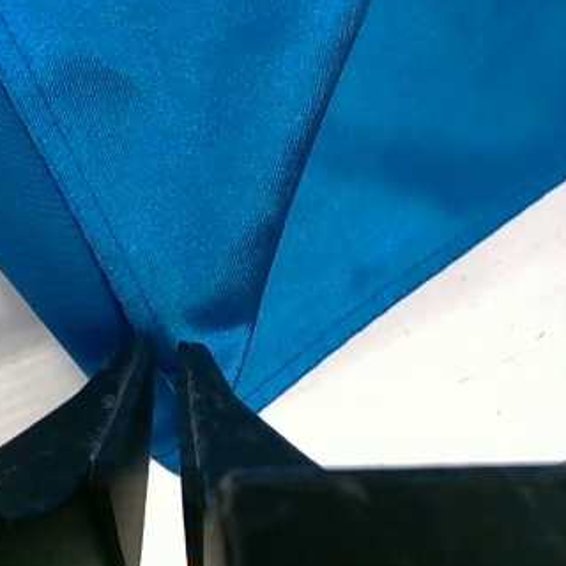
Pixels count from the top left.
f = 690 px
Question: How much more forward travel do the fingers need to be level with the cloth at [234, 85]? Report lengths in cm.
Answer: 4.0 centimeters forward.

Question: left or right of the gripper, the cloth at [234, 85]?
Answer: Right for the cloth at [234, 85].

